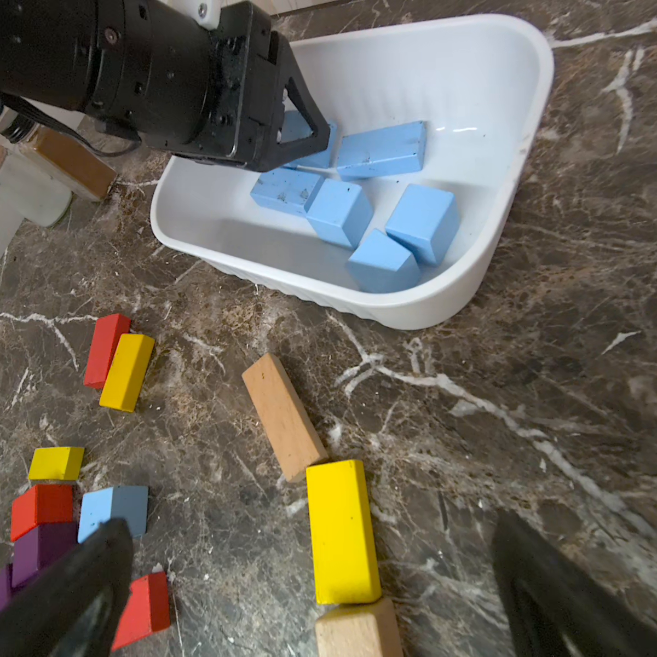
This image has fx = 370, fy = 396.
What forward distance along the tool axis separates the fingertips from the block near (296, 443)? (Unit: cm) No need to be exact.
10 centimeters

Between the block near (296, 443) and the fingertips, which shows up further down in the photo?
the fingertips

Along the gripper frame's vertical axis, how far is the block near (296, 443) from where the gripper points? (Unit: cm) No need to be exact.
down: 7 centimeters

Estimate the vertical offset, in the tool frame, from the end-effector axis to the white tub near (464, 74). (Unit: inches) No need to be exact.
up: 5 inches

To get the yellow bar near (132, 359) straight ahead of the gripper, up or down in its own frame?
down

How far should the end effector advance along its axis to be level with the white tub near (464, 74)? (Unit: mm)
200 millimeters

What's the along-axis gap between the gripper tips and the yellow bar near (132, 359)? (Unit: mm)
199 millimeters

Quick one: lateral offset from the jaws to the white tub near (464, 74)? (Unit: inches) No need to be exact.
right: 4 inches

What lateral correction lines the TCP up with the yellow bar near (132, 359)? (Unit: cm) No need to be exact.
left: 15 centimeters

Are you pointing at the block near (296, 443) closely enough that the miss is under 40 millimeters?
no

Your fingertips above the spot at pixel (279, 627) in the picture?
yes

